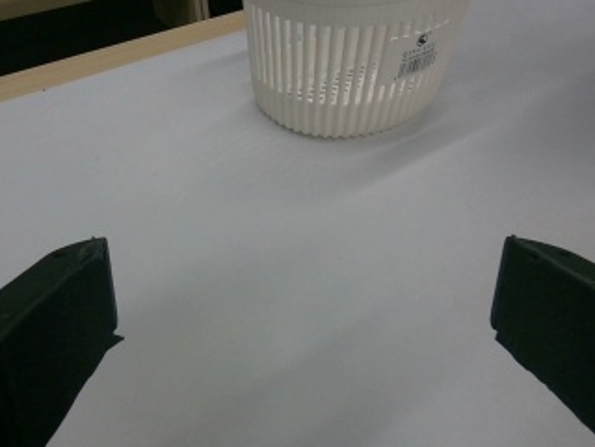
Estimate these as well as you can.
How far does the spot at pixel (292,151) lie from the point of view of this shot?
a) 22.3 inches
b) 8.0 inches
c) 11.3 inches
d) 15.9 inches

c

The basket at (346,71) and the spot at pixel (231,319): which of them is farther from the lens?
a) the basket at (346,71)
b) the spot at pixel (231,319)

a

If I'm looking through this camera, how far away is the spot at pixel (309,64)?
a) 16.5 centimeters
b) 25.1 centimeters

b

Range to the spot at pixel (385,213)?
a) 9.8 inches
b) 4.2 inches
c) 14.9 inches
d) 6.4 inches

a

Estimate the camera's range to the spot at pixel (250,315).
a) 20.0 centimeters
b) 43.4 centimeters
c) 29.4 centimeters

a

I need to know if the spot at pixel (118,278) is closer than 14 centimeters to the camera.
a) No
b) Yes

a

